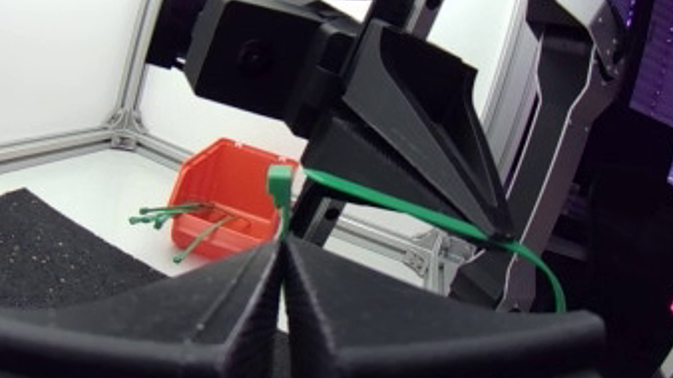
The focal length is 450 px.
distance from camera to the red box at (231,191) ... 30 in
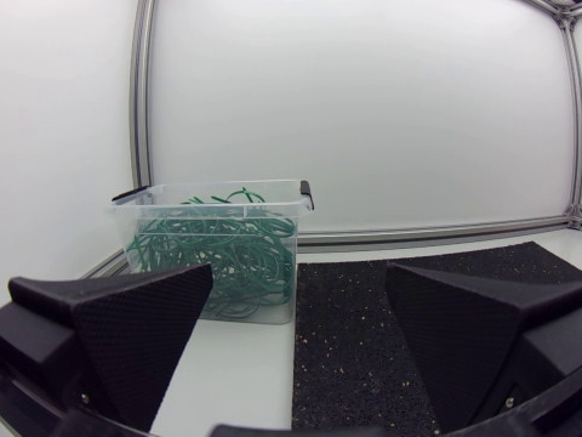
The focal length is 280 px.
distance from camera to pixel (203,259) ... 13 in
